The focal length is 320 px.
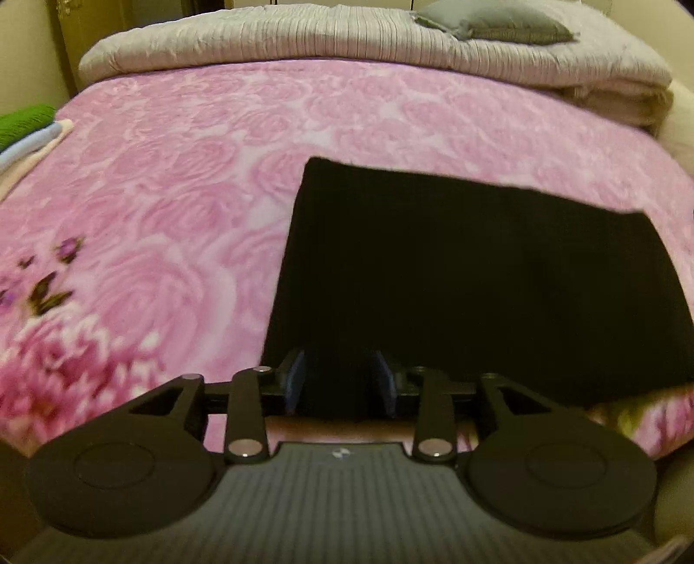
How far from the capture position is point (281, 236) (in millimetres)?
269

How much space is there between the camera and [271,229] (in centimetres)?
27.4

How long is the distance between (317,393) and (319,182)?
177 mm

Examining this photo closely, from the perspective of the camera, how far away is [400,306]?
0.20 meters

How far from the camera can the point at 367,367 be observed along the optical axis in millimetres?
176

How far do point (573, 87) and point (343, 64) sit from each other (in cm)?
65.4

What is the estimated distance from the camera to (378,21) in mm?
615

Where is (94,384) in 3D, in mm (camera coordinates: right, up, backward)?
(-173, -74, -170)

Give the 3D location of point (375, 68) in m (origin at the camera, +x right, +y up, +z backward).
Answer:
(0.077, 0.463, -0.603)

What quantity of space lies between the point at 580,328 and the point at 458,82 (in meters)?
0.63

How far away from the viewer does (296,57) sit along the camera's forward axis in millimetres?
640

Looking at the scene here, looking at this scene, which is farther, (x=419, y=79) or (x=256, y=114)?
(x=419, y=79)

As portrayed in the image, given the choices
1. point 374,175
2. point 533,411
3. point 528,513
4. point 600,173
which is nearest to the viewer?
point 528,513

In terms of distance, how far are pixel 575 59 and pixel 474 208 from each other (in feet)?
2.54

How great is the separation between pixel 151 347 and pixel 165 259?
86 millimetres

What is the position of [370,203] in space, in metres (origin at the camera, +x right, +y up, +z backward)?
(0.024, 0.060, -0.254)

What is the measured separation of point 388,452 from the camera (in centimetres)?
6.2

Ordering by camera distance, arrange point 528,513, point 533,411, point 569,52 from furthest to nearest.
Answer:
point 569,52
point 533,411
point 528,513

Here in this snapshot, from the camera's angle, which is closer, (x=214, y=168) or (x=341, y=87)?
(x=214, y=168)

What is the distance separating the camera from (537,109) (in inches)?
21.77

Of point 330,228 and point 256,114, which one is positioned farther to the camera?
point 256,114

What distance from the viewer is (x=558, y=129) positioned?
501mm

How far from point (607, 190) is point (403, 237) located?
0.43m
